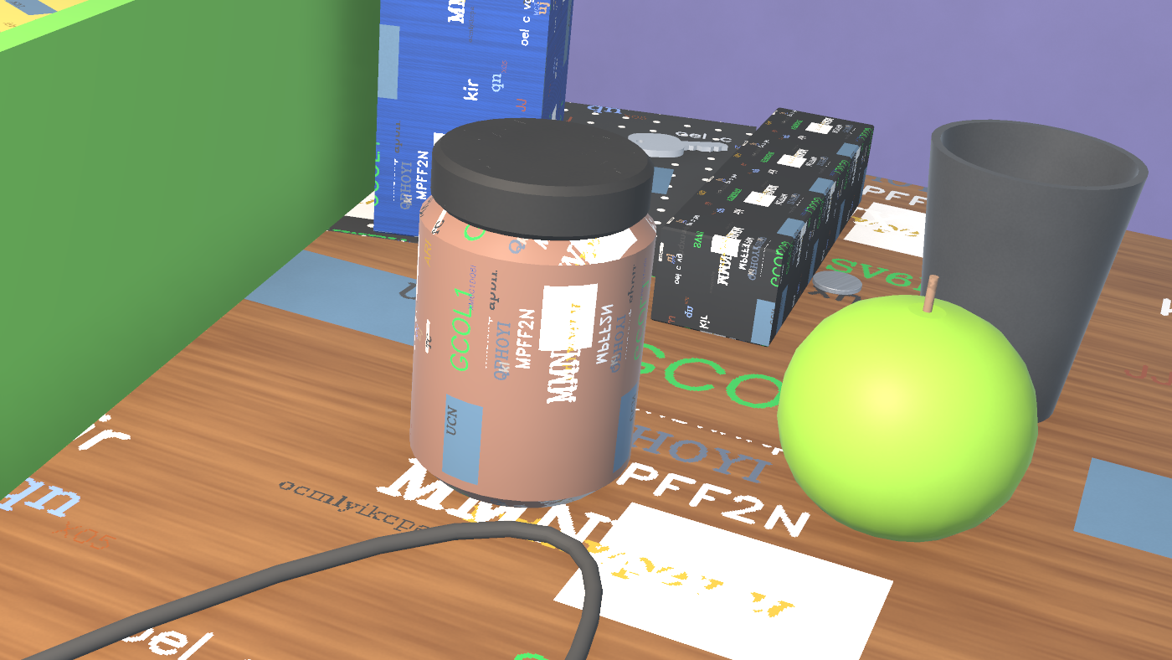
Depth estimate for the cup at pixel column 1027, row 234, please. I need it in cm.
46.2 centimetres.
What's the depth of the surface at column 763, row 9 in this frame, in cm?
104.0 centimetres from the camera.
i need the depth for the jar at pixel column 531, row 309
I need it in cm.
It's roughly 39.3 centimetres from the lens.
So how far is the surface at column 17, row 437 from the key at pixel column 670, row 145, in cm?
The distance is about 39.2 centimetres.
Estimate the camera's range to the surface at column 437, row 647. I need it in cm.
About 36.6 centimetres.
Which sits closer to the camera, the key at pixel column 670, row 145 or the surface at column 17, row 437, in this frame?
The surface at column 17, row 437 is the nearer one.
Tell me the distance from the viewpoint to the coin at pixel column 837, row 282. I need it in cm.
Estimated at 59.3 centimetres.
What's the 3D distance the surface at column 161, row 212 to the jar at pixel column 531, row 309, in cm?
approx 13.9 centimetres
